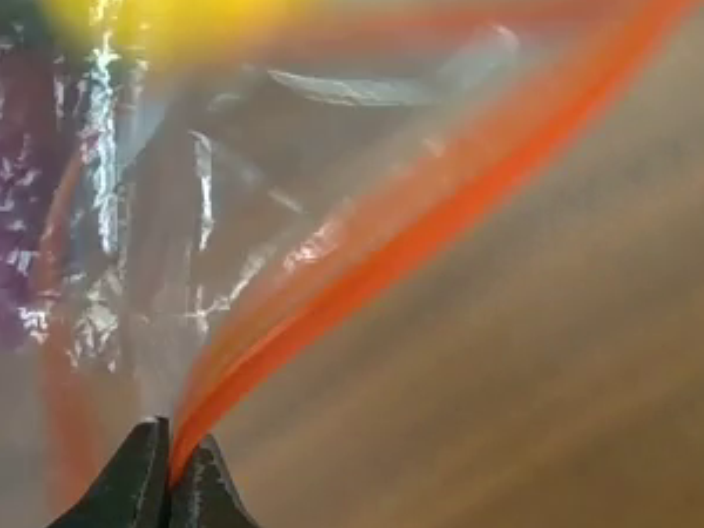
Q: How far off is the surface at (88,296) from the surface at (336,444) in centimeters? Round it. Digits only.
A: 9
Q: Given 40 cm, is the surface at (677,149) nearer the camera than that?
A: yes
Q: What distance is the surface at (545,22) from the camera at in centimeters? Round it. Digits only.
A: 24
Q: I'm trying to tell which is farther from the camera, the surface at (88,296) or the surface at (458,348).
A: surface at (458,348)
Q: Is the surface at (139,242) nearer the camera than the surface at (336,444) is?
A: yes
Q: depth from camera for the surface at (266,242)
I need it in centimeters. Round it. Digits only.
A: 25
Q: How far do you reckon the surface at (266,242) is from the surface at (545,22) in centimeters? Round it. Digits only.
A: 9
